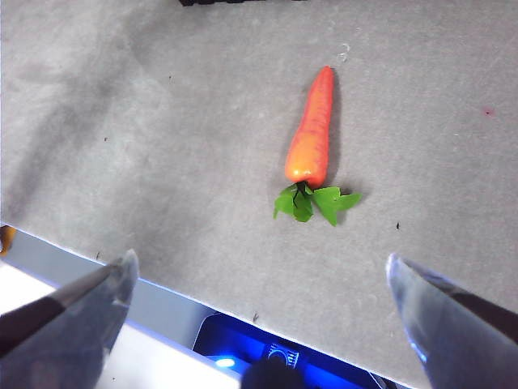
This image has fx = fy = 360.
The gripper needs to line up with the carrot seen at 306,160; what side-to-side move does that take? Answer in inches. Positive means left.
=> -1.6
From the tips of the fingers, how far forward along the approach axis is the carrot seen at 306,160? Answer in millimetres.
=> 220
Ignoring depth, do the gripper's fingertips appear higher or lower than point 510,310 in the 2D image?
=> higher
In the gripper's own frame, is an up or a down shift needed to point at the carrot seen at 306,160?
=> down
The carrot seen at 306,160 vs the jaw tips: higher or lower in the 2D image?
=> higher
